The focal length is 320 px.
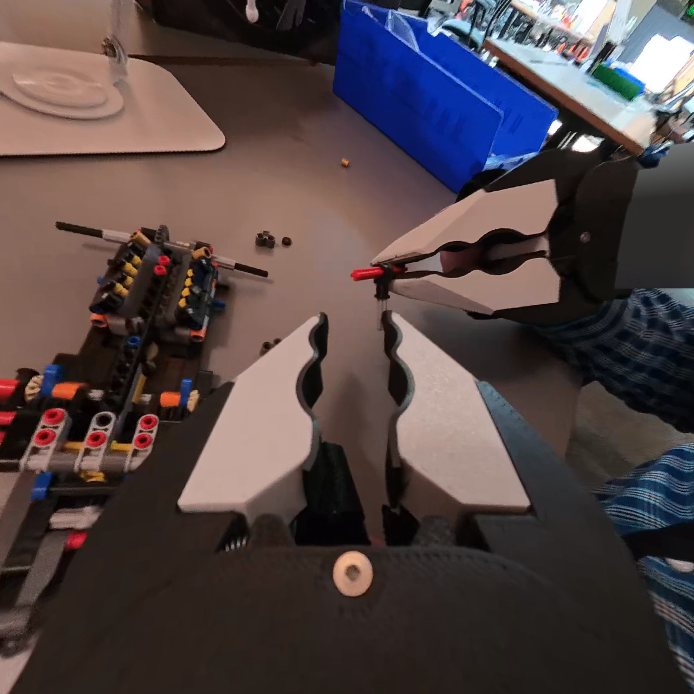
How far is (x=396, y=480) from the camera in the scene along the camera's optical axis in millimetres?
72

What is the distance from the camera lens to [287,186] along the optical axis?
1.083 feet

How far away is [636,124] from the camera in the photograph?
1.39 meters

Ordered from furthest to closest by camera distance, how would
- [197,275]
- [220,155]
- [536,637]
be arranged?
[220,155]
[197,275]
[536,637]

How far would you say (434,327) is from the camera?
0.28m

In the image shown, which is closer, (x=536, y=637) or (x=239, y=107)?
(x=536, y=637)

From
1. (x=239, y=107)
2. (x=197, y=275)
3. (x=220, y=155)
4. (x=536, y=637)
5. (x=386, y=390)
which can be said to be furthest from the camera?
(x=239, y=107)

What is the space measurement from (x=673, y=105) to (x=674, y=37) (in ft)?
11.56

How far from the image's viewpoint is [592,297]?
17.6 cm

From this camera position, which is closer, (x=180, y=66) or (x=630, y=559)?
(x=630, y=559)

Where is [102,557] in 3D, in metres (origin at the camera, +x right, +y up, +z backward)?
(-0.041, -0.036, -0.056)

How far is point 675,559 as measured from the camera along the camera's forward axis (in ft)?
0.49

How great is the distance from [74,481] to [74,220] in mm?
186

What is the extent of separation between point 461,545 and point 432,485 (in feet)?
0.04

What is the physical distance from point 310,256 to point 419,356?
0.674 feet

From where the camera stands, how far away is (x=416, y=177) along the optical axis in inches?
17.40

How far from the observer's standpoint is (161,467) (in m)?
0.07

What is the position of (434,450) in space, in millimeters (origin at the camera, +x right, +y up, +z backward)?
(20, -23, -73)

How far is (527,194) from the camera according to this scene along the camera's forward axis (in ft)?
0.53

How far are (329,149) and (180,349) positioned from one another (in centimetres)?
33.4

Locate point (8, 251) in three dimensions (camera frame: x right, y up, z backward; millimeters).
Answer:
(-203, 58, -200)

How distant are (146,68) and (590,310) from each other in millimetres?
489

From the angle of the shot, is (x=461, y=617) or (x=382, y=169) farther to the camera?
(x=382, y=169)
